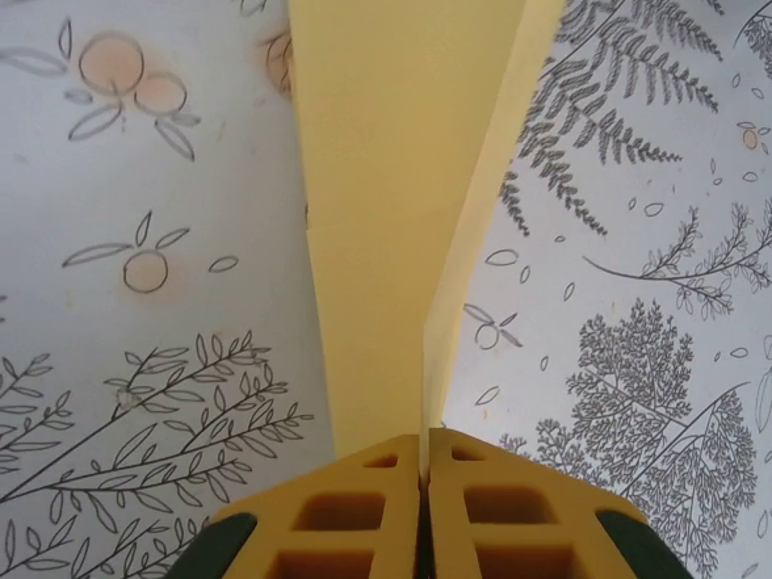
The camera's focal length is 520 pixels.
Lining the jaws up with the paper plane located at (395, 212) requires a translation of 7 mm to the left and 32 mm up.
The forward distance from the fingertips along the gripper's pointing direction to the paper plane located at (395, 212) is 40 mm.
